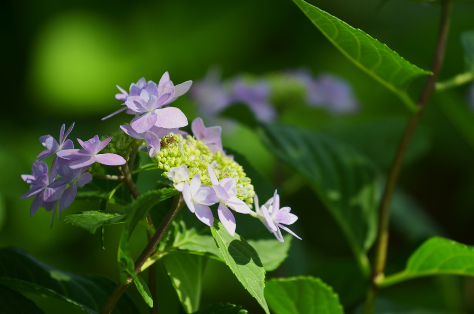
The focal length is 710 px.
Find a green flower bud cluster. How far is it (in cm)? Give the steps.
Position in the image: (200, 161)
Opposite edges: (160, 142), (252, 185)
Size in pixels = √((252 − 160)² + (185 − 142)²) = 102 px
Physical size ≈ 4.0 cm
Depth = focal length × physical size ÷ size in pixels = 710 × 4.0 ÷ 102 = 27.8 cm
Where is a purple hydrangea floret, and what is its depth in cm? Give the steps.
Position in the image: (227, 200)
Opposite edges: (209, 164), (233, 235)
Size in pixels = √((233 − 209)² + (235 − 164)²) = 75 px
Physical size ≈ 2.8 cm
Depth = focal length × physical size ÷ size in pixels = 710 × 2.8 ÷ 75 = 26.5 cm
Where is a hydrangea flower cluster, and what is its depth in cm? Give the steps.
Position in the image: (168, 153)
Opposite edges: (44, 150), (276, 191)
Size in pixels = √((276 − 44)² + (191 − 150)²) = 236 px
Physical size ≈ 9.0 cm
Depth = focal length × physical size ÷ size in pixels = 710 × 9.0 ÷ 236 = 27.1 cm
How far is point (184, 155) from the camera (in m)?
0.28
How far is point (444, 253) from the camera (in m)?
0.35
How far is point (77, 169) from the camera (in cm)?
27.0
